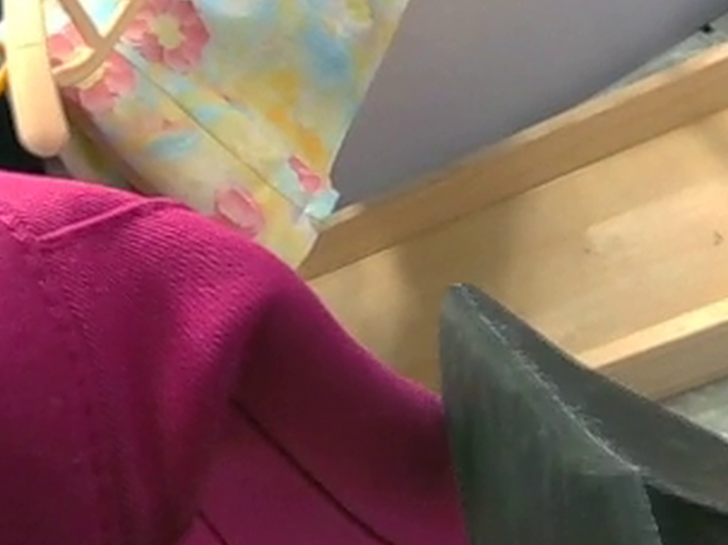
1. Depth to the waistband @ (18, 428), please.
roughly 3.8 in
2. I want to know how far the spot at pixel (354, 541) is from the camera.
roughly 5.6 in
3. How far is the waistband @ (18, 428) located from the spot at pixel (181, 32)?
roughly 15.1 in
